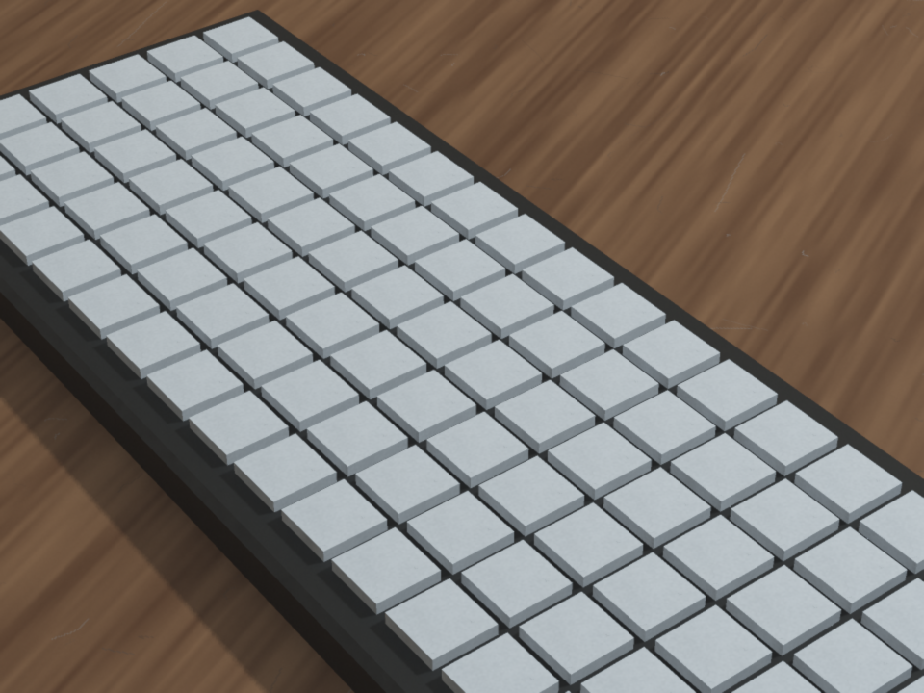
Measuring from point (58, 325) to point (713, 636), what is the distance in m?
0.180

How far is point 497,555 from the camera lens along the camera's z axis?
1.317 ft

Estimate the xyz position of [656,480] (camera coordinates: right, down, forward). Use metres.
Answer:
(0.042, 0.029, 0.420)

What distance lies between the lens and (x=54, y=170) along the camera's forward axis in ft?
1.699

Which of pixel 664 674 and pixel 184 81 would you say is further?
pixel 184 81

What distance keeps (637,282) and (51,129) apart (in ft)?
0.557

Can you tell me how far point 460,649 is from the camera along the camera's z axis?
38.2 cm

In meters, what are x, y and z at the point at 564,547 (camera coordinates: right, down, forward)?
(0.021, 0.041, 0.403)

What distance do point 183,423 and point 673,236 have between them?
0.502ft

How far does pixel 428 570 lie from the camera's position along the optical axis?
0.398 meters

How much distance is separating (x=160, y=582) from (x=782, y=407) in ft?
0.469

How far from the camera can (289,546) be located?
16.06 inches

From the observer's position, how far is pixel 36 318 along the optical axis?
47.2 centimetres

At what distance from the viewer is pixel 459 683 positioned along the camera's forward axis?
37.3cm

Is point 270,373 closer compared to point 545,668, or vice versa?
point 545,668

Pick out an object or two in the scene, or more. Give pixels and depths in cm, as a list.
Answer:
- keyboard (435, 396): 44.3 cm

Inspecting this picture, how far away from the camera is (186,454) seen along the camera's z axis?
43.1 cm

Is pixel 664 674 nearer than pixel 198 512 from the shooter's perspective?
Yes
